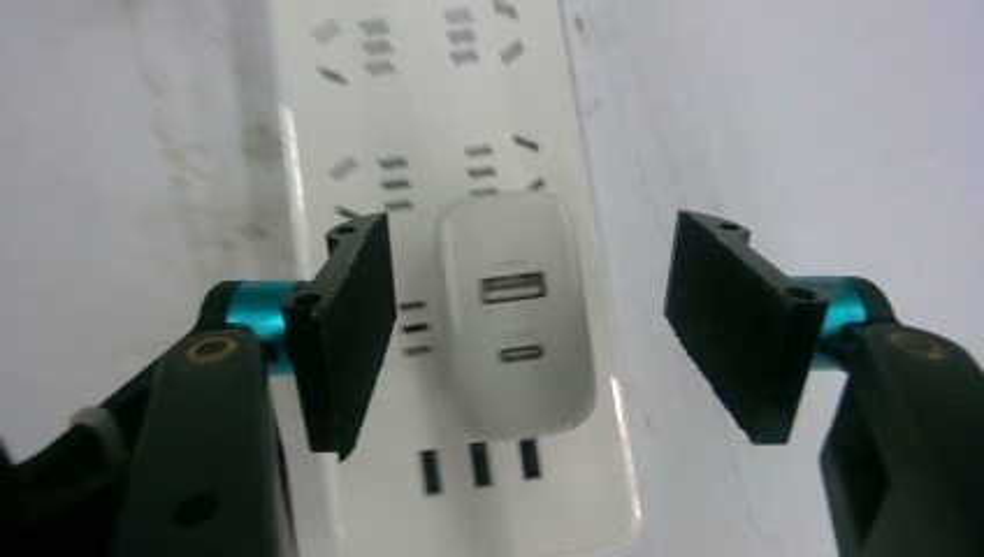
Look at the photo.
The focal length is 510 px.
Prompt: Reading the picture downward from its upper edge, which comes last, the strip or the white USB charger?
Response: the white USB charger

Prompt: Reading the picture as a north-up map, is the strip further south than the white USB charger?
Response: no

